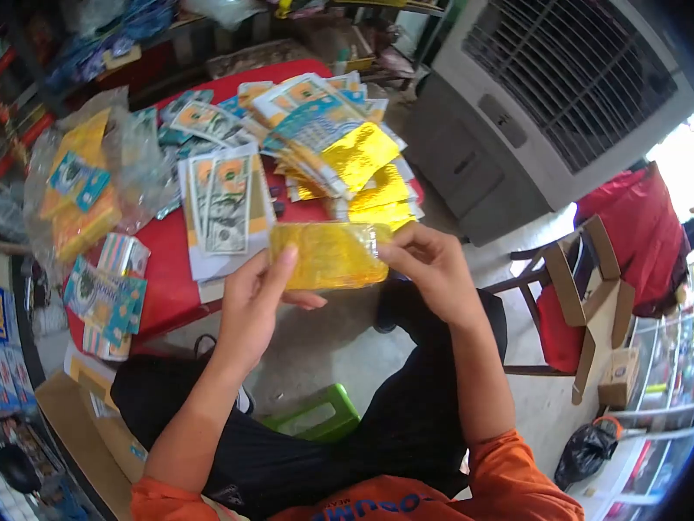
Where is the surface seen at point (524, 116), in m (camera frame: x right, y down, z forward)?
(0.457, -0.358, 0.490)

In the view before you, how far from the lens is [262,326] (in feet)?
0.760

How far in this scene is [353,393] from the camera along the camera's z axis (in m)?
0.757

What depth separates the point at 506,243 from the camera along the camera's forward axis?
1090 millimetres

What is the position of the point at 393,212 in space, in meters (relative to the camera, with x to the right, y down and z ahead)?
(0.066, -0.069, 0.373)

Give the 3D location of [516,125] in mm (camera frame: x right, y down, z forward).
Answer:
(445, -344, 524)

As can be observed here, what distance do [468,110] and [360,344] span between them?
2.578ft

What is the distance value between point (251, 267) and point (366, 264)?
11.8 centimetres

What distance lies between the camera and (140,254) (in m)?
0.259

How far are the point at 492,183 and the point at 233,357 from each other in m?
0.806

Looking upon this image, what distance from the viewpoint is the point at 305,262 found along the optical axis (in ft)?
0.882

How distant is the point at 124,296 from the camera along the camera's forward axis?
21.0cm

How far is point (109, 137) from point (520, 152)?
90.5cm

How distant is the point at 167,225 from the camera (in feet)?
1.054

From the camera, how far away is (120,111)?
0.914 feet

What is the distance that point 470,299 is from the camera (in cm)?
26.3
